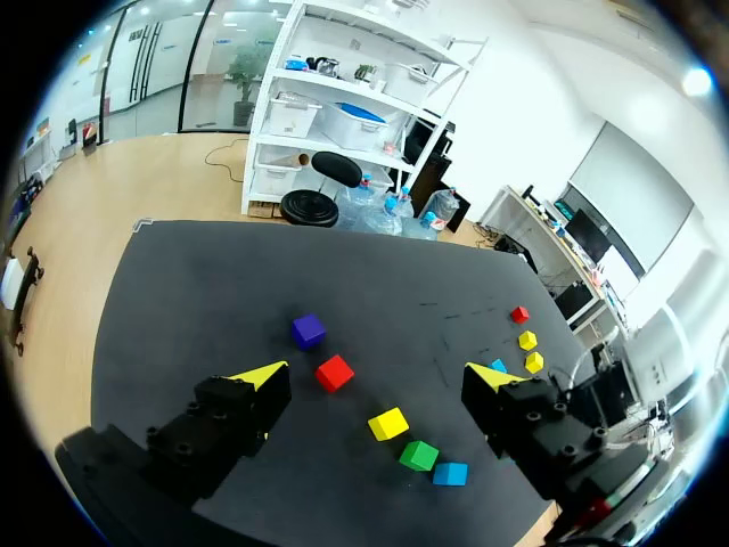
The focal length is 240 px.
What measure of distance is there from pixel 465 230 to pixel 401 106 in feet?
5.53

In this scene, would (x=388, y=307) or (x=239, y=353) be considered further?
(x=388, y=307)

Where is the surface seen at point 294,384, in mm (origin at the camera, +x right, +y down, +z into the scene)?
(-93, 122, 245)

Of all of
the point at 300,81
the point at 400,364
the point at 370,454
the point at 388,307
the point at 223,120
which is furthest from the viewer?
the point at 223,120

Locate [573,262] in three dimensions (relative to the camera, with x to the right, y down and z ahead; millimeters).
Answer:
(1903, -152, 1727)

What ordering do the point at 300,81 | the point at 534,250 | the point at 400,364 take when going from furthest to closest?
1. the point at 534,250
2. the point at 300,81
3. the point at 400,364

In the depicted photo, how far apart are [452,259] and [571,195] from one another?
3.18m

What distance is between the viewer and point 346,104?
1.33 m

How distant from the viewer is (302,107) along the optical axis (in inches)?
40.04

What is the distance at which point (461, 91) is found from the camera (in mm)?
1102

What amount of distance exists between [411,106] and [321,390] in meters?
1.53

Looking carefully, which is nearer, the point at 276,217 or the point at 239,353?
the point at 239,353

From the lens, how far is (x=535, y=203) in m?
2.29

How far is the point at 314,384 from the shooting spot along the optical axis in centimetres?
25.6

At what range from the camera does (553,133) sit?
180.2cm

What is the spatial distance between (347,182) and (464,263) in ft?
2.76

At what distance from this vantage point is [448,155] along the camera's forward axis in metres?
2.06

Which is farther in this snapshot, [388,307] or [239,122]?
[239,122]

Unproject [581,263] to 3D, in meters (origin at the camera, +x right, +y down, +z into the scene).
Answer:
(2.060, -0.147, 1.744)

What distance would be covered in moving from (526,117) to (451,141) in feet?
3.50

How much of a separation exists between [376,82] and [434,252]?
1234 millimetres

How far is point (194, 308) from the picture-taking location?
0.793ft

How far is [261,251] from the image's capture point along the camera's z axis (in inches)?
13.83
